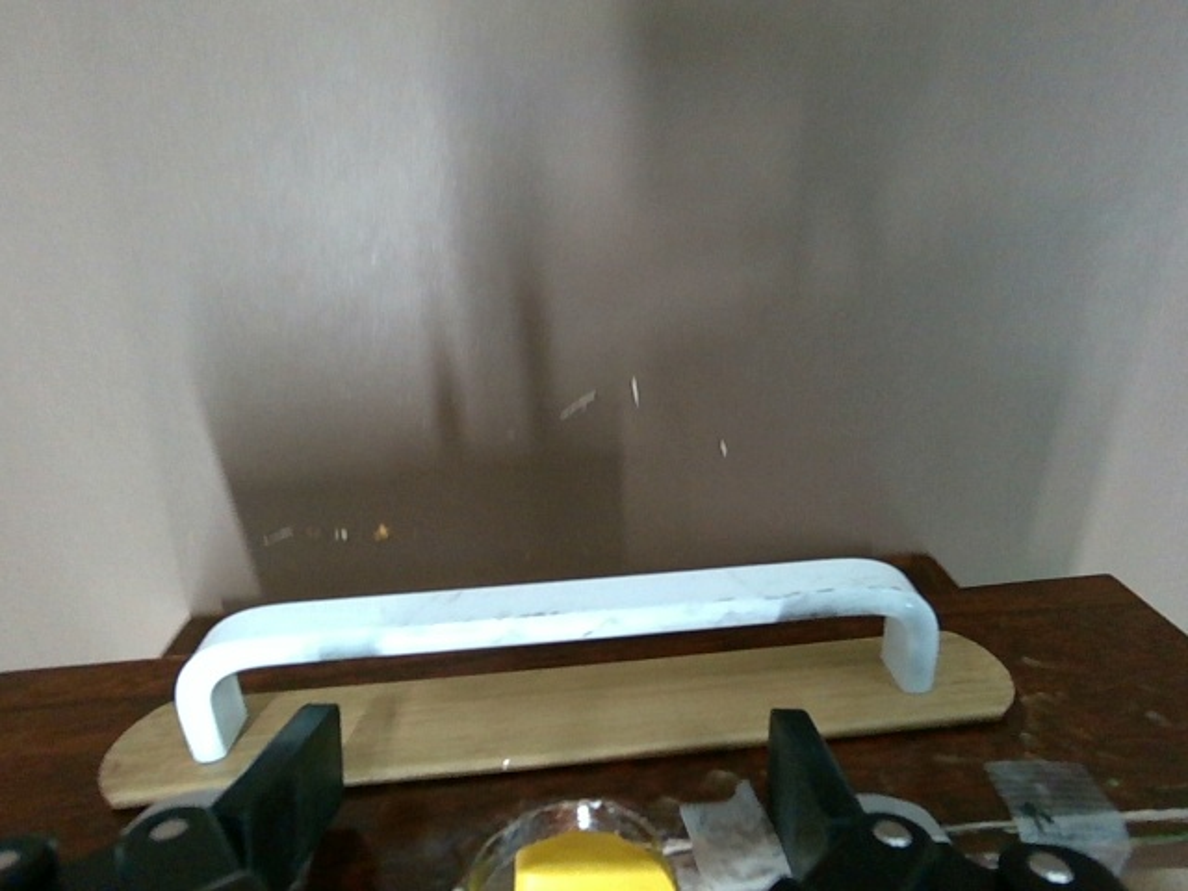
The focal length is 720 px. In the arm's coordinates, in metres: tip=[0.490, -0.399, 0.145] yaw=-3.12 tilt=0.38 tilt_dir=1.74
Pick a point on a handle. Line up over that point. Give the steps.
Handle: at (559, 609)
Going straight down, the gripper lands at: (554, 725)
Offset right in the image ≈ 0.001 m
Offset up in the image ≈ 0.021 m
Image right, in the arm's axes = (cos(yaw), sin(yaw)) = (cos(-3.12), sin(-3.12)) = (-1.000, -0.022)
Image up, in the arm's axes = (-sin(yaw), cos(yaw)) = (0.022, -1.000)
Move = offset right × image right + offset up × image up = 0.001 × (-1.000, -0.022) + 0.021 × (0.022, -1.000) = (-0.001, -0.021) m
Goal = tip + move = (0.490, -0.399) + (-0.001, -0.021) = (0.489, -0.420) m
Distance to move = √((-0.001)² + (-0.021)²) = 0.021 m
Lined up before the move (within 0.02 m)? 0.021 ≥ 0.02, so no
